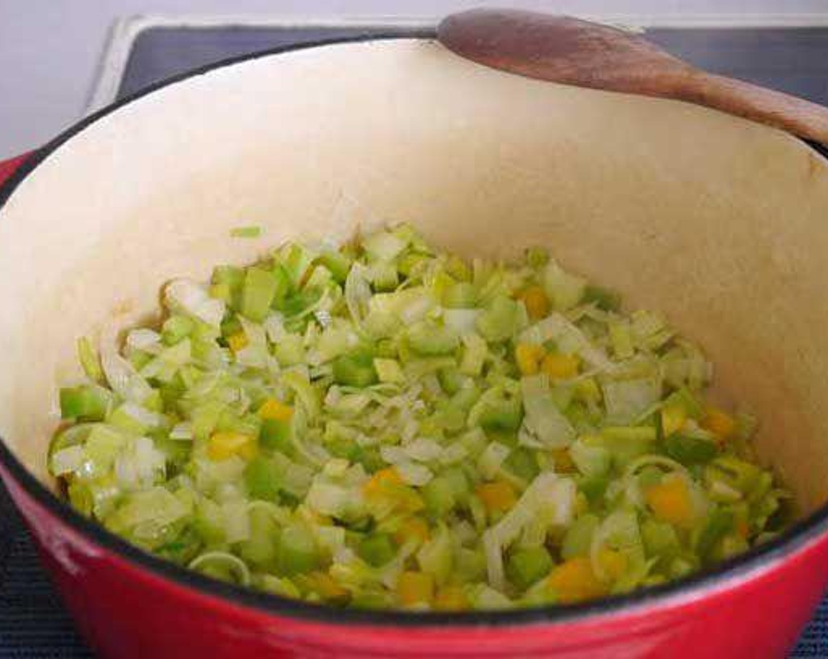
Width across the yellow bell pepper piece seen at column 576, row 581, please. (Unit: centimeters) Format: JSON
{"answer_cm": 1.2}
